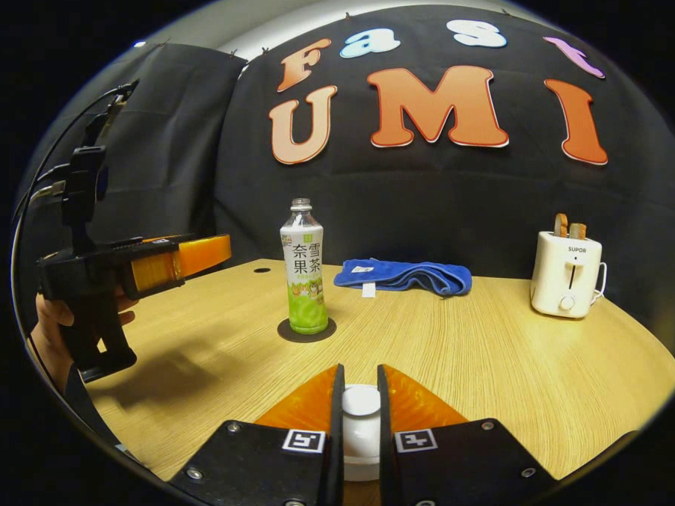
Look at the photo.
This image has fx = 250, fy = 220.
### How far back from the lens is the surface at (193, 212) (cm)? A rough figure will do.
95 centimetres

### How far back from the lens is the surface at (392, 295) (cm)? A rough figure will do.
52 centimetres

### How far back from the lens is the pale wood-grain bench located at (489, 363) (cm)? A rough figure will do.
23 centimetres

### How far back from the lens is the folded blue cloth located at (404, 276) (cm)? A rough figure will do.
54 centimetres

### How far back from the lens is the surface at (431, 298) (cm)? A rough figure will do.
48 centimetres

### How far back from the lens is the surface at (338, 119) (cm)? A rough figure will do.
67 centimetres

